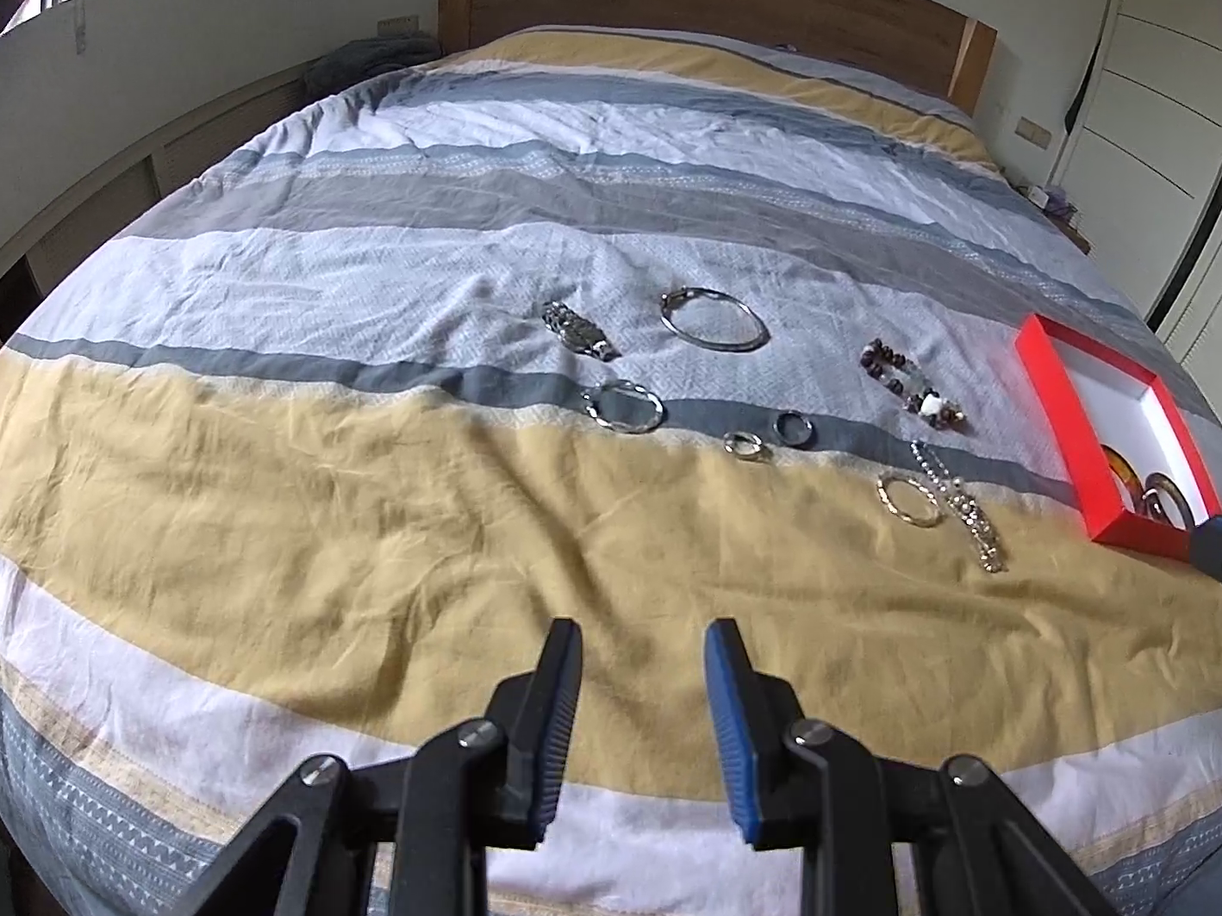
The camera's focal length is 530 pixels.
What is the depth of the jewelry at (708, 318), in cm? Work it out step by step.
Real span ≈ 7.2 cm
Edge pixels: (660, 309), (768, 330)
Span in the image = √((768 - 660)² + (330 - 309)²) = 110 px
Depth = focal length · real span / span in the image = 530 · 7.2 / 110 = 34.7 cm
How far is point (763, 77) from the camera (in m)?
1.02
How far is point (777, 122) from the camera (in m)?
0.79
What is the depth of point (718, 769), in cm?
16.6
